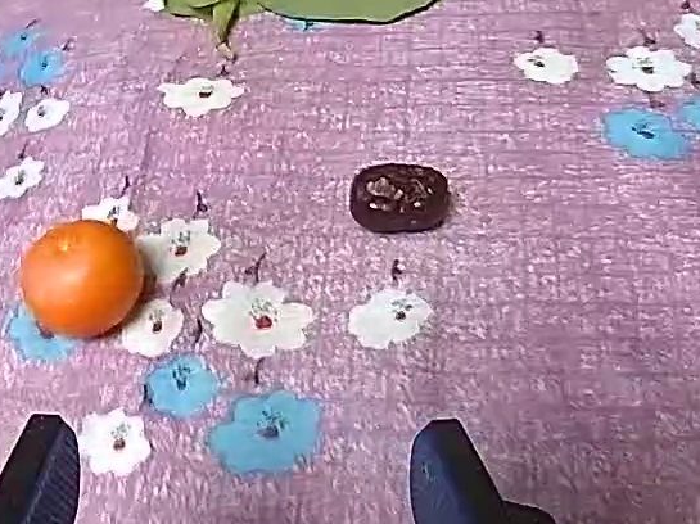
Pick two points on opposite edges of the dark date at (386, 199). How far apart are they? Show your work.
Real span: about 2.8 cm
Opposite edges: (348, 199), (452, 199)
Span in the image = 452 - 348 = 104 px
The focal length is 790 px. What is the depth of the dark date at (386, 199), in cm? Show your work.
Depth = focal length * real span / span in the image = 790 * 2.8 / 104 = 21.3 cm
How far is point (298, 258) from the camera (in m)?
0.22
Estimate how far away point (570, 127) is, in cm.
22.4
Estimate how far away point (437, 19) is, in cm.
27.2
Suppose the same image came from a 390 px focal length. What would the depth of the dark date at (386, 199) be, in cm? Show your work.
Depth = focal length * real span / span in the image = 390 * 2.8 / 104 = 10.5 cm
